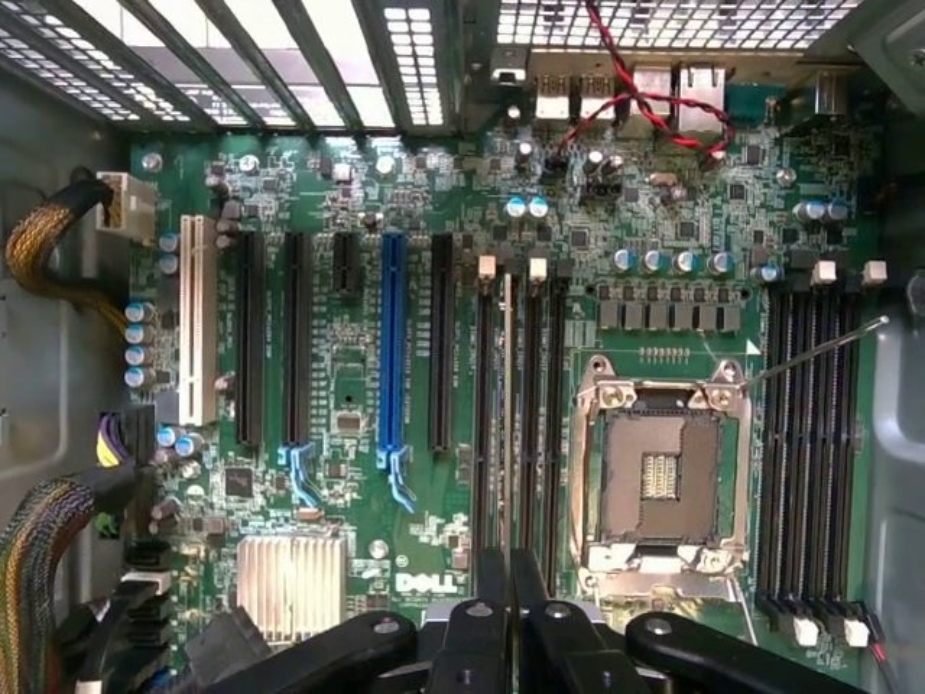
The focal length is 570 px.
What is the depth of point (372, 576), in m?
0.248
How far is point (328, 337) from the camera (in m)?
0.246
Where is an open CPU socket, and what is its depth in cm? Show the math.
Pixel: (662, 469)
Endpoints: (655, 590), (662, 380)
Size in the image = sqrt((662 - 655)^2 + (590 - 380)^2) = 210 px
Real size ≈ 8.8 cm
Distance = focal length * real size / size in the image = 570 * 8.8 / 210 = 23.9 cm
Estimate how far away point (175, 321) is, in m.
0.244
